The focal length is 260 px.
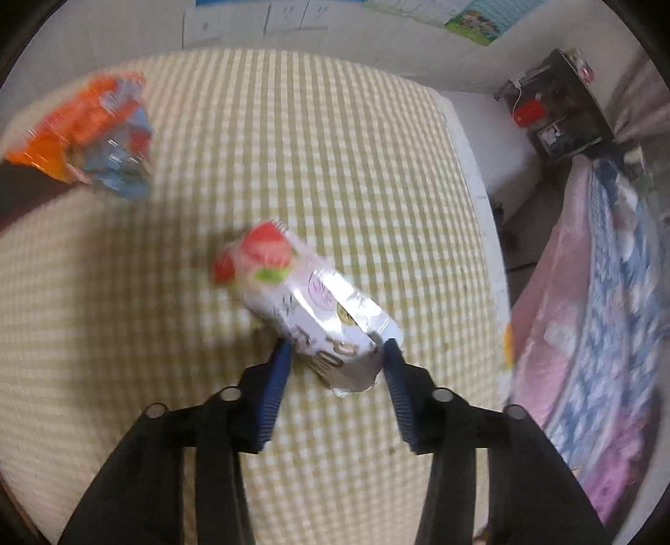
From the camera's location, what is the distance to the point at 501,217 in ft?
2.67

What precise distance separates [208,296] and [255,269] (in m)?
0.04

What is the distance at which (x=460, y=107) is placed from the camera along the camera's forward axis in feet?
3.44

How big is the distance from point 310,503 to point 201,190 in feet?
0.70

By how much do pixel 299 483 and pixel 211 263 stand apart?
14.7 centimetres

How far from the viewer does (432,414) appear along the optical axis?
2.77 inches

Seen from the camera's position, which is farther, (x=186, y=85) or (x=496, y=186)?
(x=496, y=186)

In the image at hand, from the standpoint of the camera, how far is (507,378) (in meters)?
0.20

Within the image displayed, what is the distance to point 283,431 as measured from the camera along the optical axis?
0.13 metres

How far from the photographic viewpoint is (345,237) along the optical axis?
0.16 meters

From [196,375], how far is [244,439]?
76 mm

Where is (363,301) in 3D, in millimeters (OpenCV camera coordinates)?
(13, 14, 121)

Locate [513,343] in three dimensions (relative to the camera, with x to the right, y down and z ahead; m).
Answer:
(0.230, 0.088, 0.265)

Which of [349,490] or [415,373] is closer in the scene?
[415,373]

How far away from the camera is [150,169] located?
12.5 centimetres

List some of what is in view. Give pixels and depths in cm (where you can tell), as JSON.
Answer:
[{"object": "orange packet", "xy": [86, 133]}, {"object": "dark shelf", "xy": [558, 108]}, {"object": "checked tablecloth", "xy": [335, 146], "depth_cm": 17.3}]

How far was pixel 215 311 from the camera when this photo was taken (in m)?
0.13

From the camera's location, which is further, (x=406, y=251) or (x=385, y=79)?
(x=385, y=79)
